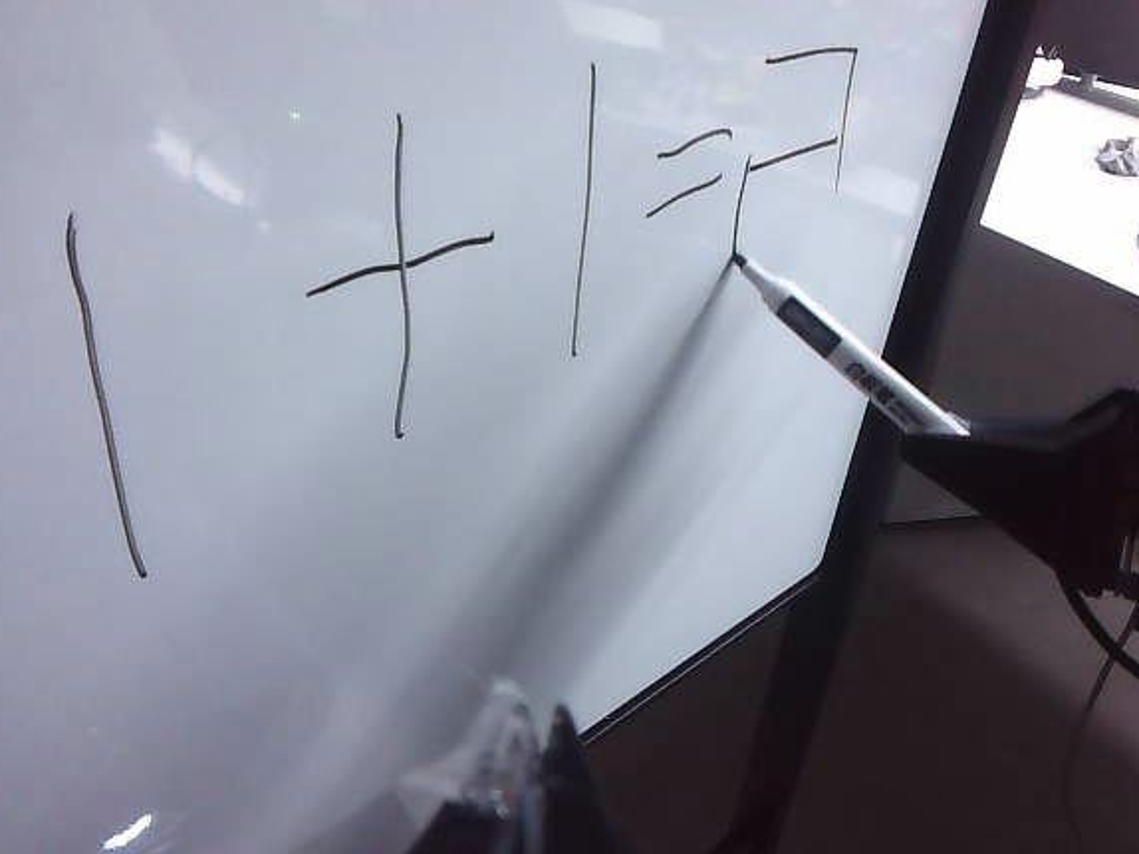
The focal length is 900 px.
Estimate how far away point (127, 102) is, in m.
0.199
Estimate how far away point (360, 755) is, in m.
0.368
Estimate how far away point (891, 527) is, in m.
1.705
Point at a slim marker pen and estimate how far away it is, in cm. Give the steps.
Location: (844, 354)
Edges: (741, 272), (948, 436)
Size in the image = √((948 - 741)² + (436 - 272)²) = 264 px
Physical size ≈ 11.0 cm
Distance = focal length × physical size / size in the image = 900 × 11.0 / 264 = 37.5 cm
